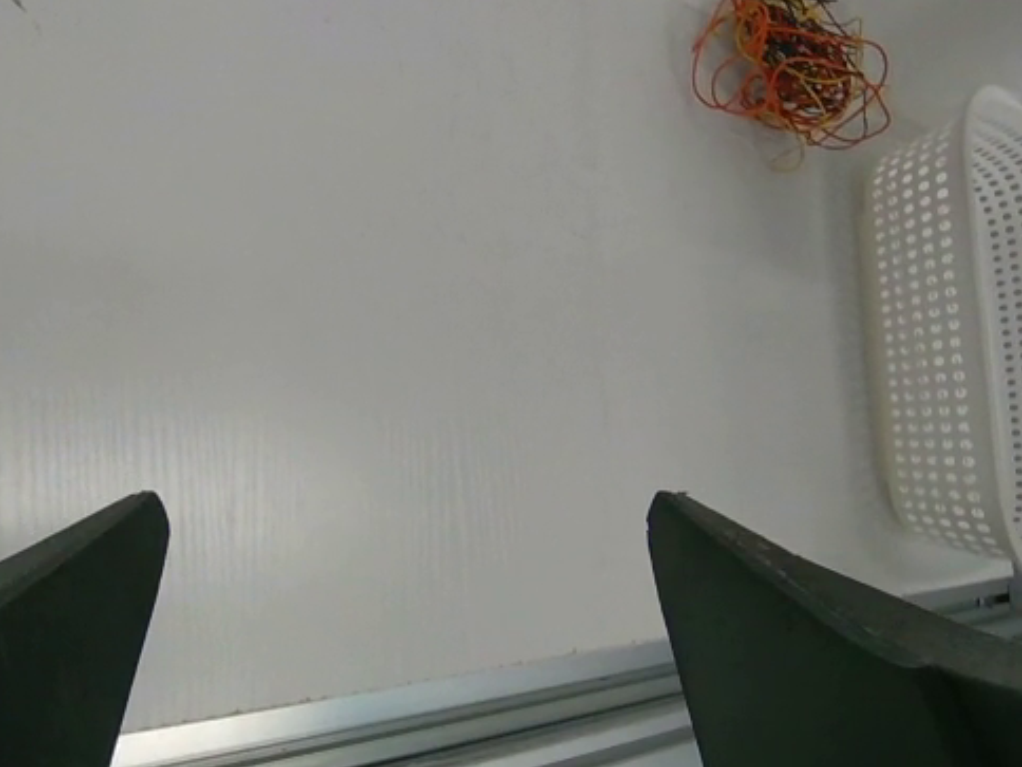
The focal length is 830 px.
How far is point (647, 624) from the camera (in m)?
0.46
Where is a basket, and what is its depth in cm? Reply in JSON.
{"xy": [972, 241], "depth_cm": 54.6}
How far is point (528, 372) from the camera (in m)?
0.42
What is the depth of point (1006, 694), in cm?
6.1
